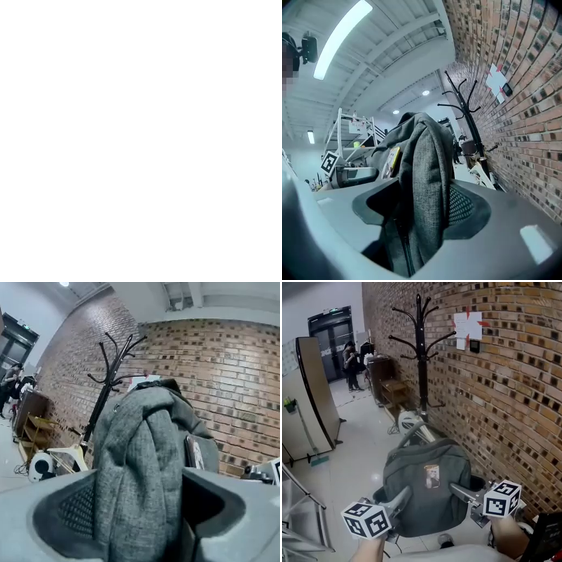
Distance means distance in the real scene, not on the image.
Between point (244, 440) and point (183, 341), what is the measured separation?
3.323ft

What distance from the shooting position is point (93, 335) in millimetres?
1921

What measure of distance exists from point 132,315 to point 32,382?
3490 mm

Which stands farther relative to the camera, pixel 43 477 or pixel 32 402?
pixel 32 402

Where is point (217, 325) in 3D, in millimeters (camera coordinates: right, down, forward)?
(758, -931, 866)

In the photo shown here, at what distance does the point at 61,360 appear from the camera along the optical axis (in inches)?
93.95

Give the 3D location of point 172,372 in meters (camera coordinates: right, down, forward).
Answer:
(0.289, -0.439, 1.003)

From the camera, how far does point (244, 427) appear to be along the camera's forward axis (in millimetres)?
674

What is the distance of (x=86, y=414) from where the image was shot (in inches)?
56.12

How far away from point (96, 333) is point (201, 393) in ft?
7.242

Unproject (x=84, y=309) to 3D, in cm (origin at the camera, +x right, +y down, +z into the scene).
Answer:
(-187.4, -366.7, 290.9)

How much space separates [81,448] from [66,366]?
89.80 inches

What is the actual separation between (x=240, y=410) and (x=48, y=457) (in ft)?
7.063

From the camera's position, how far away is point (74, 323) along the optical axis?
2832mm

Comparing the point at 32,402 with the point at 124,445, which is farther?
the point at 32,402

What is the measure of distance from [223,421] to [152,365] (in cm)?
81.0

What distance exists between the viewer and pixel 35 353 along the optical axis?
11.497 feet

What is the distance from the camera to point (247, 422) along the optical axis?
668 millimetres

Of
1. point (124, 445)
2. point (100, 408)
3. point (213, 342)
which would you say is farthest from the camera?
point (213, 342)

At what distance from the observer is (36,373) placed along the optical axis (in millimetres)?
3251

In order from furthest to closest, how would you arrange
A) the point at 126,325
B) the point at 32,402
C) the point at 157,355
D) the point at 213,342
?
the point at 32,402 → the point at 126,325 → the point at 157,355 → the point at 213,342

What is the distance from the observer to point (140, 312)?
1.210 meters
